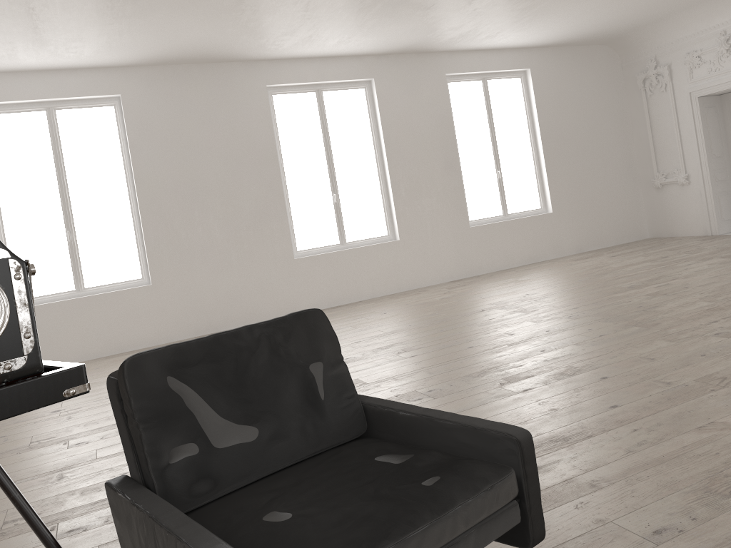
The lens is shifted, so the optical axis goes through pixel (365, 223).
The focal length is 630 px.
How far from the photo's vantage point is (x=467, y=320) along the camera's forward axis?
6836 mm

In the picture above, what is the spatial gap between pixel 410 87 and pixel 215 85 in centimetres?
319

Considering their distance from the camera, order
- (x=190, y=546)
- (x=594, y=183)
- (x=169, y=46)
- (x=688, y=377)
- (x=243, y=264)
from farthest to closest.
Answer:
(x=594, y=183)
(x=243, y=264)
(x=169, y=46)
(x=688, y=377)
(x=190, y=546)

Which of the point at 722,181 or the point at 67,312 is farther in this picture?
the point at 722,181

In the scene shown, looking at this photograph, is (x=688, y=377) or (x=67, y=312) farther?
(x=67, y=312)

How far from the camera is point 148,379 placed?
6.55 ft

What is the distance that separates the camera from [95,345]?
8287 mm

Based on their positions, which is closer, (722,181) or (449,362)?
(449,362)

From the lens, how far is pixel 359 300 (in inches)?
386

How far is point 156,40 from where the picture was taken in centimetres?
773

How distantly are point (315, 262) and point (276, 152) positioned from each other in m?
1.75

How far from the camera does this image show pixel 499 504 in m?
1.73

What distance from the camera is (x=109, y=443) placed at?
4402 mm

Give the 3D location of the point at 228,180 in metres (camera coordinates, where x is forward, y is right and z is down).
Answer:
(9.10, -1.97, -0.63)

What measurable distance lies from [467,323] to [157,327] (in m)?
4.40

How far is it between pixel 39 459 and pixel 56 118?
5.41 m

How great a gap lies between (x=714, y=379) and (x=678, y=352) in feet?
2.20

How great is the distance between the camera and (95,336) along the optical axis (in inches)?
326

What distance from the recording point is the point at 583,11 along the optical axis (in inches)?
375

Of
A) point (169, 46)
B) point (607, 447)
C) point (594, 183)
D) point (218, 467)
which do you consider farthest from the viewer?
point (594, 183)

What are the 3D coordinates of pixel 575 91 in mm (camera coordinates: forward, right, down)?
(11756, 3917, -2457)

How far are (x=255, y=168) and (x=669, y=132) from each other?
298 inches

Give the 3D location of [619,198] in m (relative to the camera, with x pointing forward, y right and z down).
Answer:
(12.05, 4.86, -0.49)
